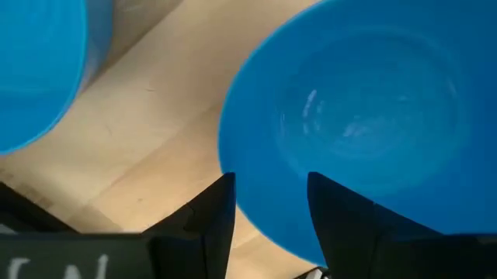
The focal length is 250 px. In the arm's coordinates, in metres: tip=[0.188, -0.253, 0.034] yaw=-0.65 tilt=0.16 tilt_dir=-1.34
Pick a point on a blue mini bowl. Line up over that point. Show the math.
Blue mini bowl: at (365, 132)
Going straight down, the gripper lands at: (266, 162)
Offset right in the image ≈ 0.056 m
Offset up in the image ≈ 0.010 m
Image right, in the arm's axes = (cos(yaw), sin(yaw)) = (cos(-0.65), sin(-0.65)) = (0.796, -0.605)
Image up, in the arm's axes = (-sin(yaw), cos(yaw)) = (0.605, 0.796)
Move = offset right * image right + offset up * image up = 0.056 * (0.796, -0.605) + 0.010 * (0.605, 0.796) = (0.051, -0.026) m
New position = tip + move = (0.188, -0.253) + (0.051, -0.026) = (0.239, -0.279) m
Distance to move = sqrt(0.051^2 + (-0.026)^2) = 0.057 m
Lined up before moving (within 0.02 m)? 0.057 >= 0.02, so no
